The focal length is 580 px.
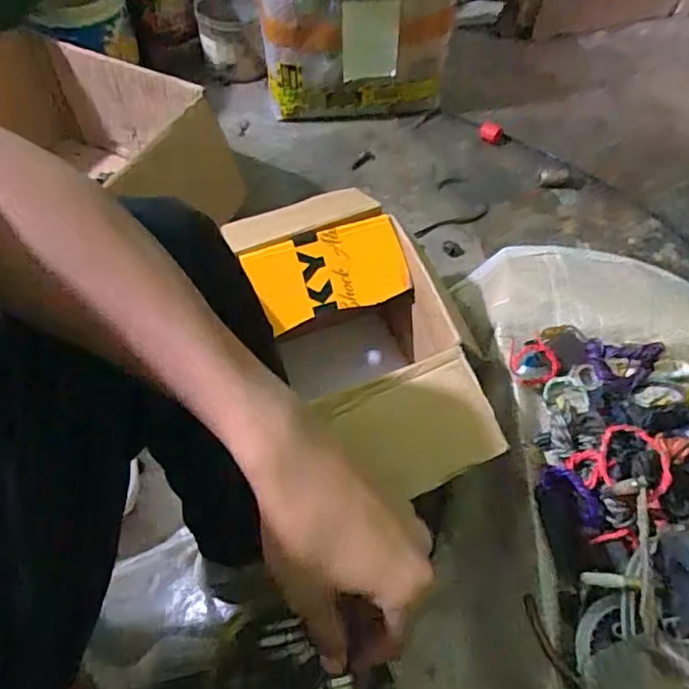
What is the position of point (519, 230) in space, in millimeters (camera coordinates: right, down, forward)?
(307, -202, 1001)

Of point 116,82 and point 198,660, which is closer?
point 198,660

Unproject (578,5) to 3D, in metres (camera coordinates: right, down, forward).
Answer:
(0.523, -0.761, 1.234)

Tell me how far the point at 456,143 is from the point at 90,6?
0.705m

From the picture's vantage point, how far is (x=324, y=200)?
0.752 metres

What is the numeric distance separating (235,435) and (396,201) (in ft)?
2.695

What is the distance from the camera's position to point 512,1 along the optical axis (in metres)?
1.167

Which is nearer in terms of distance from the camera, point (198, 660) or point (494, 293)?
point (198, 660)

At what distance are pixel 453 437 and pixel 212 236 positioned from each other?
317mm

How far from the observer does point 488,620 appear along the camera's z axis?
645mm

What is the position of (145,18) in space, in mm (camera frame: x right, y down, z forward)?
(-401, -656, 1117)

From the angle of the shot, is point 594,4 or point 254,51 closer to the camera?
point 254,51

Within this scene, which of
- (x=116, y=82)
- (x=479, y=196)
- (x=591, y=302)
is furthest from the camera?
(x=479, y=196)

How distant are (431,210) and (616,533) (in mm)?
633

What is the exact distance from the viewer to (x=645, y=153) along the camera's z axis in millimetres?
1092

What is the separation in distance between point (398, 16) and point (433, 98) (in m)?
0.232

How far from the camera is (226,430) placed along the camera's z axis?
278mm

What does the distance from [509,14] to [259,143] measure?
2.094ft

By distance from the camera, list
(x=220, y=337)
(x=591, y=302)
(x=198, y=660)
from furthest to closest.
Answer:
(x=591, y=302) > (x=198, y=660) > (x=220, y=337)

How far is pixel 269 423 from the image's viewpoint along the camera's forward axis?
0.277m

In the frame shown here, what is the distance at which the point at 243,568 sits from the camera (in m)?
0.618

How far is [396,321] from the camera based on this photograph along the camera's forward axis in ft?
2.770

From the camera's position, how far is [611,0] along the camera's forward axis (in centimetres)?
124.7
